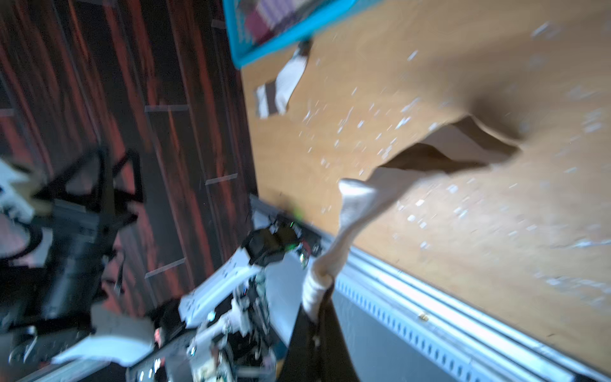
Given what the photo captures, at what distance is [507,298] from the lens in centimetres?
26.2

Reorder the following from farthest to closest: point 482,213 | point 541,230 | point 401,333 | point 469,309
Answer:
point 401,333 → point 469,309 → point 482,213 → point 541,230

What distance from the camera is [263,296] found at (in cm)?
92.6

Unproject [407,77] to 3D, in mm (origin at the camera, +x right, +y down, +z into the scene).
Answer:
(135, -142, 291)

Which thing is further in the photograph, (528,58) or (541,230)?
(541,230)

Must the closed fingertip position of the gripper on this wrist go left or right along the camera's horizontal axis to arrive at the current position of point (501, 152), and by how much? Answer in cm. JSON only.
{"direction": "right", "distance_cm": 20.1}

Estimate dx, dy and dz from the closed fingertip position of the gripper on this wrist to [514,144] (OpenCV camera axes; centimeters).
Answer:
(21.7, -9.5, 12.9)

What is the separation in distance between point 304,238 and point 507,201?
0.414 m

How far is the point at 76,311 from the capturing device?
0.934ft

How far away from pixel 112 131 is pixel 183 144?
0.540 ft

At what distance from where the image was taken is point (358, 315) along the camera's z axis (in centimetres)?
47.5

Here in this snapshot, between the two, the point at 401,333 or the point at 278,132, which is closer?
the point at 401,333

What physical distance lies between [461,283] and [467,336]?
0.244 ft

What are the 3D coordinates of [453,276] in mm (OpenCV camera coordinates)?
(207, 116, 305)

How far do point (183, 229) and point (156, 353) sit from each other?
0.344m

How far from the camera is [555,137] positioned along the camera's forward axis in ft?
0.663

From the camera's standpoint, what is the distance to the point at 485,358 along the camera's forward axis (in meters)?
0.293

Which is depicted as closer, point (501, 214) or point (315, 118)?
point (501, 214)

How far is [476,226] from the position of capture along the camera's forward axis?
0.880 feet

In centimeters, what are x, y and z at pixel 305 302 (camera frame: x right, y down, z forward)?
(-0.1, 4.1, 8.3)

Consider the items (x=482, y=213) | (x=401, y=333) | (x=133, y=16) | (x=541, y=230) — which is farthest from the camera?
(x=133, y=16)

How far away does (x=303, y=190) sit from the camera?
0.540m

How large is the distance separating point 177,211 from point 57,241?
463 millimetres

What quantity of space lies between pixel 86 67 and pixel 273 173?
50.7cm

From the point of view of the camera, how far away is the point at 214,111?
701mm

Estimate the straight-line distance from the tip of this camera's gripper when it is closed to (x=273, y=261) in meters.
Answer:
0.464

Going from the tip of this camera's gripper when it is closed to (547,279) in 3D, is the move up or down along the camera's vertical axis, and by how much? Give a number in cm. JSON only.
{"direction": "down", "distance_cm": 4.0}
